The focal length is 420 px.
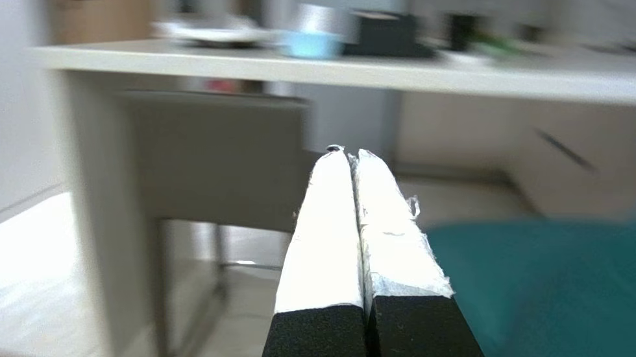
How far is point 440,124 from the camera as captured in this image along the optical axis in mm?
2551

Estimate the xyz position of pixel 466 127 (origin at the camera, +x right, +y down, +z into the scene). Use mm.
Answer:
(887, -301, 2524)

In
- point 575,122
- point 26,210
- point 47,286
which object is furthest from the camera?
point 26,210

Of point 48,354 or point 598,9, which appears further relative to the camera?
point 598,9

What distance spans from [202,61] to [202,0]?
4.18 meters

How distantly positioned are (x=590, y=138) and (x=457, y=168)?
41.00 inches

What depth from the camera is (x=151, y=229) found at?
2.901 feet

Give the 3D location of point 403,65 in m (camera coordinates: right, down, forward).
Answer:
(0.157, -0.207, 0.777)

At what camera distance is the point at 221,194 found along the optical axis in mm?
819

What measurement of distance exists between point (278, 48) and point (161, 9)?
270.6cm

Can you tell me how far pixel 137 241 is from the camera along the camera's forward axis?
123.2 cm

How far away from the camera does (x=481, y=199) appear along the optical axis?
7.698 feet

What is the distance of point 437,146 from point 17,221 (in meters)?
2.28

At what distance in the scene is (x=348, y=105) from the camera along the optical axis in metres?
2.51

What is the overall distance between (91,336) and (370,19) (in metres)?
1.21

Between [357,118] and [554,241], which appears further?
[357,118]

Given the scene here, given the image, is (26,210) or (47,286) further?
(26,210)

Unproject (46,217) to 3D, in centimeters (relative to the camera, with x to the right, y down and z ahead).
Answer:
(-130.0, 18.7, 197.2)

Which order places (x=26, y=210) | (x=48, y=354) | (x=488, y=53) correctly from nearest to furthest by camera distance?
1. (x=488, y=53)
2. (x=48, y=354)
3. (x=26, y=210)

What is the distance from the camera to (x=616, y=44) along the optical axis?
2.21m

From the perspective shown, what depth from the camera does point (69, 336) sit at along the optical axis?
1.25 m

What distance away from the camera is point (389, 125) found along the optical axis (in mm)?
2512

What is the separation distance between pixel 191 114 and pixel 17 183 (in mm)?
1750
